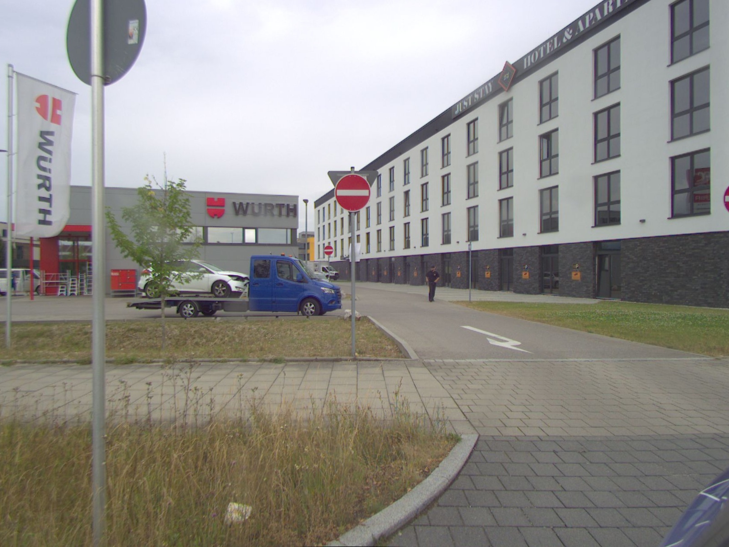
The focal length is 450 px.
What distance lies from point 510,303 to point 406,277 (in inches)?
1078

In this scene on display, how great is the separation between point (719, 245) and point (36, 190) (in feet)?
76.0

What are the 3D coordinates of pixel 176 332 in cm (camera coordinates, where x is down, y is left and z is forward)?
(181, 598, 1421)

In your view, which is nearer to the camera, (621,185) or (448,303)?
(448,303)

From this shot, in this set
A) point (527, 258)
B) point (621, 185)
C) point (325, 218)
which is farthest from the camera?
point (325, 218)

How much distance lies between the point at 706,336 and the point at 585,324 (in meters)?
2.94

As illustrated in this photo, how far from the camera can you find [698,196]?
750 inches

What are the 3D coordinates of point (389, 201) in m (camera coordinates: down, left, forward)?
(-7.73, -2.80, 50.80)

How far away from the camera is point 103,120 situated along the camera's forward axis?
234cm

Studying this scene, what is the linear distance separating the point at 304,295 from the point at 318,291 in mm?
518

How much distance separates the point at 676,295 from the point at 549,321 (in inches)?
418

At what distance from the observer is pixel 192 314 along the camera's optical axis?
15725 millimetres

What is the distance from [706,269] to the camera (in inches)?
725

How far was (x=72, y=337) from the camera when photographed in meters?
14.2

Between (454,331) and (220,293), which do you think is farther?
(220,293)

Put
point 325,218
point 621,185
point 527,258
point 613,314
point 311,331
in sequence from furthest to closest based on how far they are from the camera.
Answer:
point 325,218 → point 527,258 → point 621,185 → point 613,314 → point 311,331

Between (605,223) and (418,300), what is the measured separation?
1004 centimetres

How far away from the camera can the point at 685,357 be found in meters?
6.94

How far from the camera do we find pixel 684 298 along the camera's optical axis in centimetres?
1925

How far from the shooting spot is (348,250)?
66.4 m

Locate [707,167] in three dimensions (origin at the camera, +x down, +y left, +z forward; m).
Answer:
(-4.13, -13.88, 18.70)

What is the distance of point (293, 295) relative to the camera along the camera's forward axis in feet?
53.1

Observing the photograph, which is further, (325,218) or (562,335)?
(325,218)
